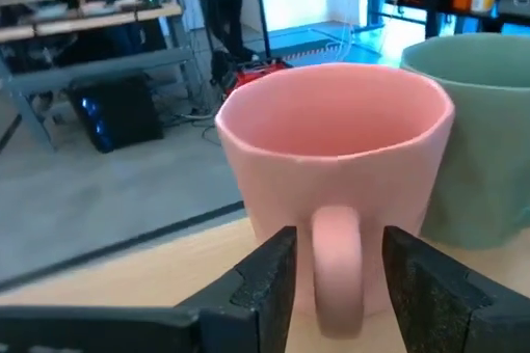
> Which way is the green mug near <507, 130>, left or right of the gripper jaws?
right
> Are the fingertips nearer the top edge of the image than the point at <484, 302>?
yes
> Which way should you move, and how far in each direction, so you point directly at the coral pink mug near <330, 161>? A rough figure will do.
0 cm to the left / 3 cm up
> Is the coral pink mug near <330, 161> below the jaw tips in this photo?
no
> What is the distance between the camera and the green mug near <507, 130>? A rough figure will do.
13 cm
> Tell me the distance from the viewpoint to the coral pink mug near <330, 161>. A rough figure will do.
9 cm
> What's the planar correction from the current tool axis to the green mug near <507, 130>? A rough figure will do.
7 cm to the right / 3 cm up
